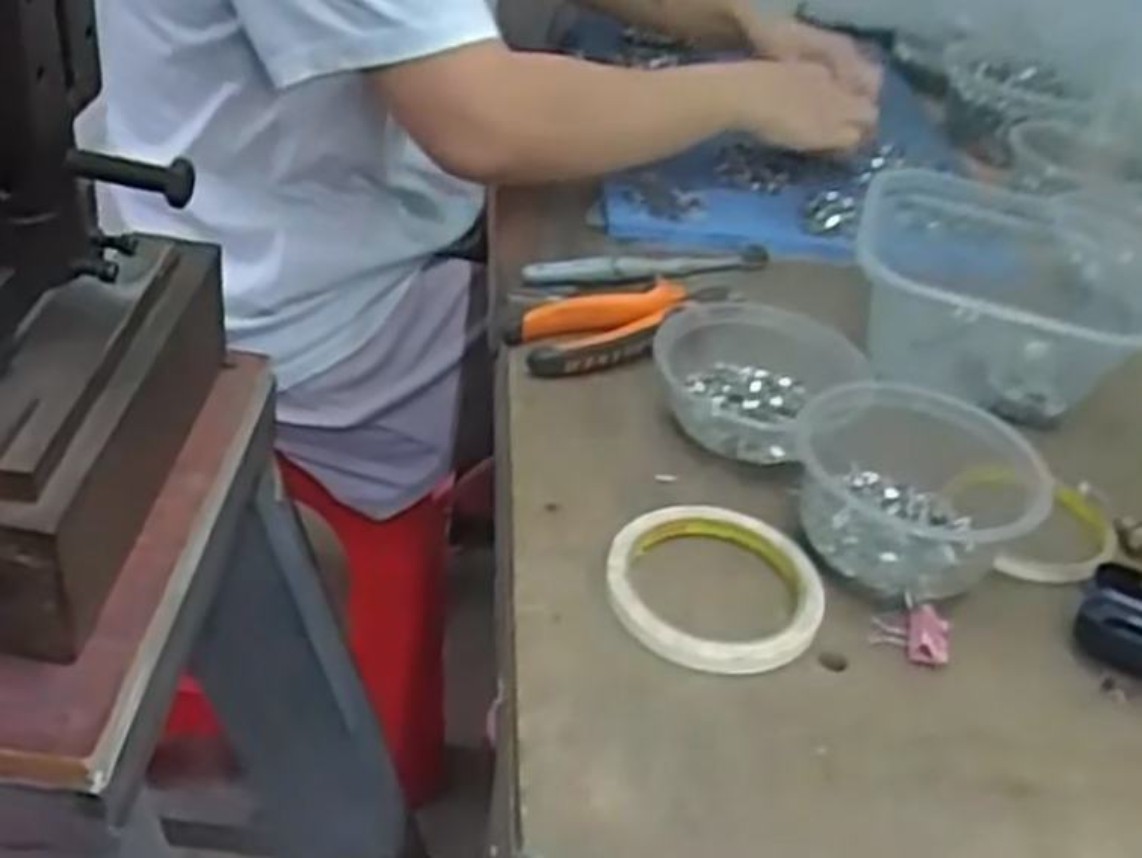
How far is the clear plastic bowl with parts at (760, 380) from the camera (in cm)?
65.0
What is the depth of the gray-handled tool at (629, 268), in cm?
76.9
